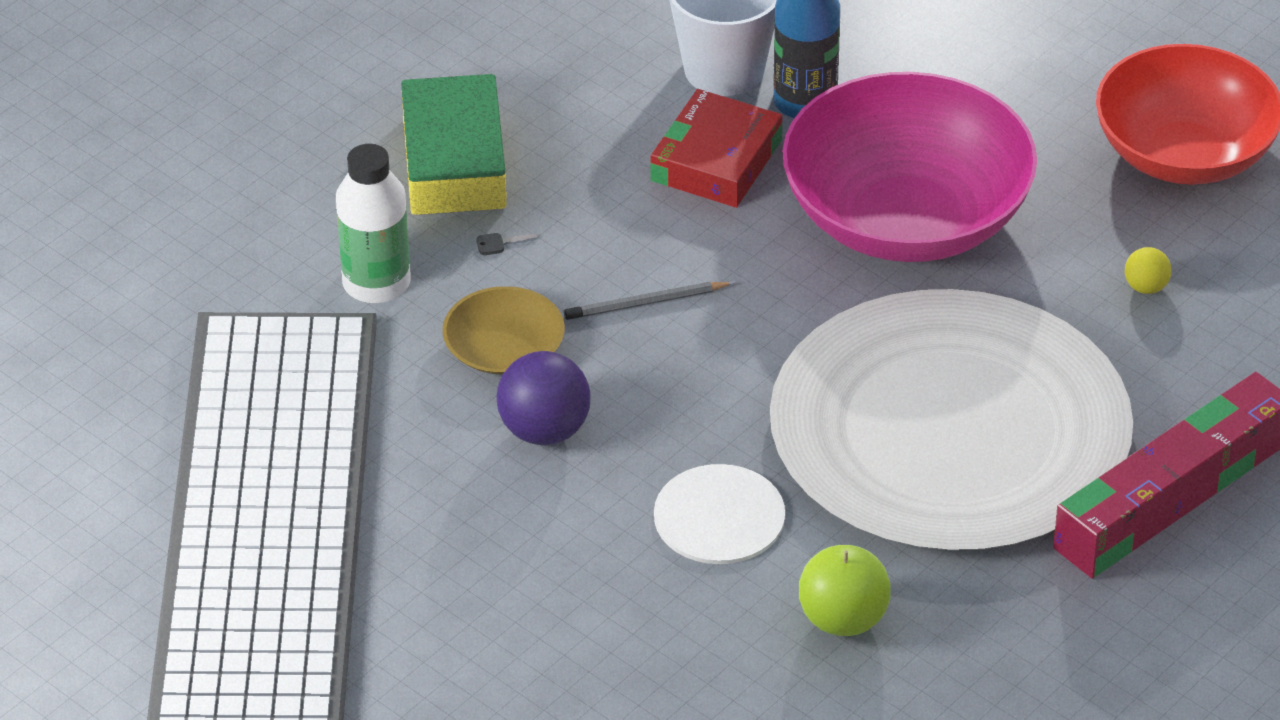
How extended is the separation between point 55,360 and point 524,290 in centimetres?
34.4

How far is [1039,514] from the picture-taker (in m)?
2.97

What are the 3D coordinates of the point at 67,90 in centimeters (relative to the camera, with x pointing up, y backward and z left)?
(20.9, -331.2, 44.4)

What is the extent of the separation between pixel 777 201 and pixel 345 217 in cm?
34.1

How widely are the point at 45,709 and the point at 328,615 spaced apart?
0.657ft

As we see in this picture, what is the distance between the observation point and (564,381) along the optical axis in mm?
2999

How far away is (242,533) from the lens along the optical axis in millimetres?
2958

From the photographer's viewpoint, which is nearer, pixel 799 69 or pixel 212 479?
pixel 212 479

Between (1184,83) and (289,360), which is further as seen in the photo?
(1184,83)

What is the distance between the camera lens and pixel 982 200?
10.504 feet

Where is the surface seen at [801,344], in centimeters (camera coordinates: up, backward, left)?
(1.1, -308.9, -11.7)

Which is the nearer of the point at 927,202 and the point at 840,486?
the point at 840,486

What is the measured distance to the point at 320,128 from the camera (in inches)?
129.08

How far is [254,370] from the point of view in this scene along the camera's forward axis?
10.088 feet

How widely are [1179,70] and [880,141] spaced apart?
24.2 centimetres

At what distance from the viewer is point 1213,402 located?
300.1cm

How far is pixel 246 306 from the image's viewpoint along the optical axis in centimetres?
314.1
